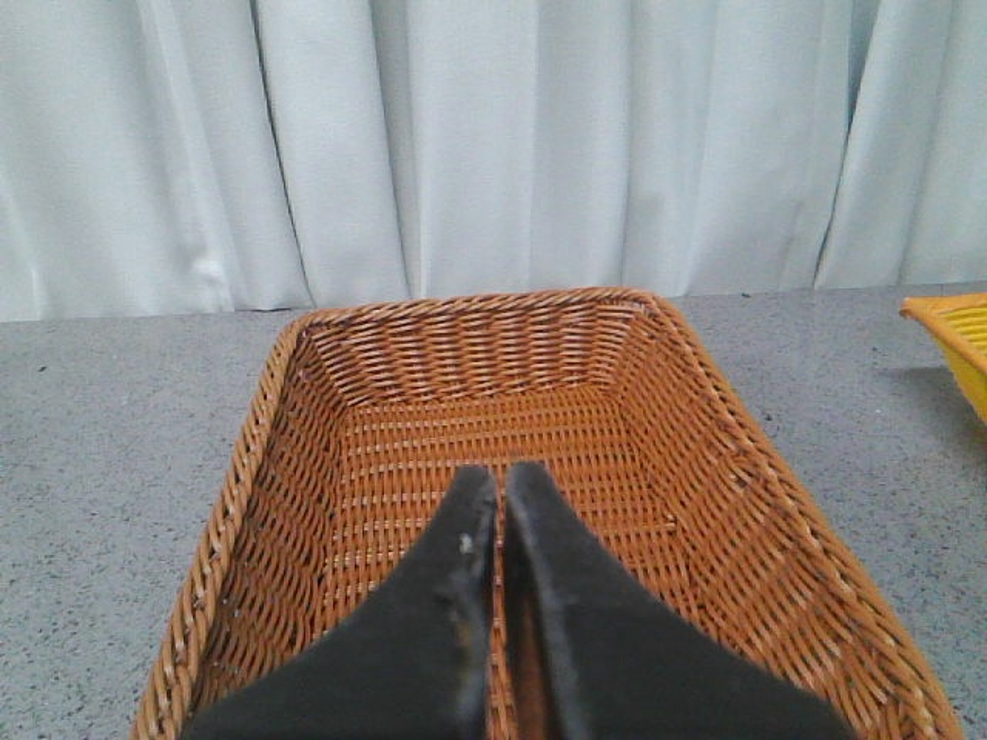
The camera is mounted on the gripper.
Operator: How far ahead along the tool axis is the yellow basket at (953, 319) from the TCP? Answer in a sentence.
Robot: Only counting the approach direction, the yellow basket at (953, 319) is forward of the fingertip plane by 340 mm.
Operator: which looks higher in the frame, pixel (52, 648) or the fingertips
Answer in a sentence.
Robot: The fingertips are higher in the frame.
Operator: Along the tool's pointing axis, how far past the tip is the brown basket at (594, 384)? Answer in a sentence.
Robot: The fingertips would draw even with the brown basket at (594, 384) after a forward move of 351 mm.
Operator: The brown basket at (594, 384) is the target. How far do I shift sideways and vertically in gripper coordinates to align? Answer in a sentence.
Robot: To center the brown basket at (594, 384) on the tool axis, the gripper moves 70 mm right and 127 mm down.
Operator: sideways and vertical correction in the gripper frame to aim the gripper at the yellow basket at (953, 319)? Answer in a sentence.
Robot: The alignment correction needed for the yellow basket at (953, 319) in gripper coordinates is 284 mm right and 80 mm down.
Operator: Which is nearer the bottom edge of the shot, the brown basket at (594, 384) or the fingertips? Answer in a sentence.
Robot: The fingertips are closer to the bottom edge than the brown basket at (594, 384).
